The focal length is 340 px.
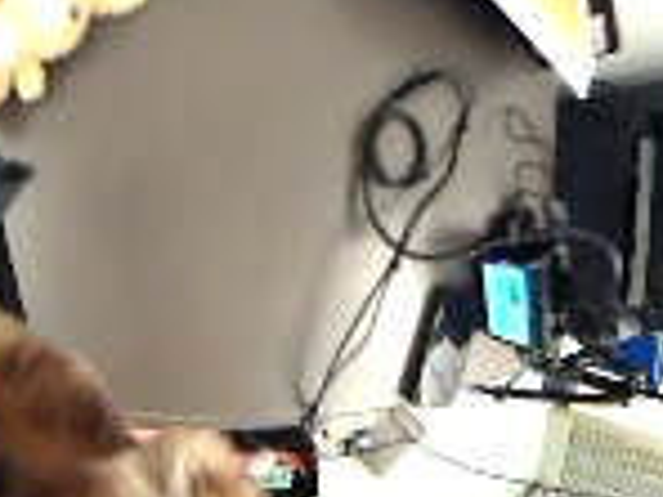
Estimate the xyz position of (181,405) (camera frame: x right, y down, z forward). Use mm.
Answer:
(-134, 143, 285)

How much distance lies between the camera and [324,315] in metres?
0.334

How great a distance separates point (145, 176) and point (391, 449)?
1.261m

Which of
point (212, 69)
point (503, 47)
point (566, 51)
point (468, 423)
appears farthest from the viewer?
point (468, 423)

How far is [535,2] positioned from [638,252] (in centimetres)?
62.9

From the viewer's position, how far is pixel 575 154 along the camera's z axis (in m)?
0.703

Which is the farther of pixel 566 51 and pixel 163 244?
pixel 566 51

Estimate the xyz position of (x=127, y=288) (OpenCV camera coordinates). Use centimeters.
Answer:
(-16.2, 3.8, 25.4)

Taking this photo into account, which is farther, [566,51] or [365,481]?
[365,481]

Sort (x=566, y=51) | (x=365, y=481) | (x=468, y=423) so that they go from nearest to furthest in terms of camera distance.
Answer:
(x=566, y=51)
(x=365, y=481)
(x=468, y=423)

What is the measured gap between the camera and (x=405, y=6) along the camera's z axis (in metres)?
0.319

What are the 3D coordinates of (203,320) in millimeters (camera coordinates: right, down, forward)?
(-108, 63, 284)

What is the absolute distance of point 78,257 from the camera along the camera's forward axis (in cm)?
23.4

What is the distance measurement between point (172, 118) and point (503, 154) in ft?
1.361

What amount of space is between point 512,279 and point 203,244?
0.325 meters

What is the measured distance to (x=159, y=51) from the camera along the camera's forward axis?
23.0 cm

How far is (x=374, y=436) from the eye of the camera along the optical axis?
114.0 cm

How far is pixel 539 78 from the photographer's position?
0.451 meters

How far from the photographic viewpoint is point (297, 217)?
30.7 cm

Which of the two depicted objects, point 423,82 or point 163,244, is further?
point 423,82

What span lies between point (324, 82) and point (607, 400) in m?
0.792

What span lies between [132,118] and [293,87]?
0.142 metres

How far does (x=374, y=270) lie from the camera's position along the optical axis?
35.2cm
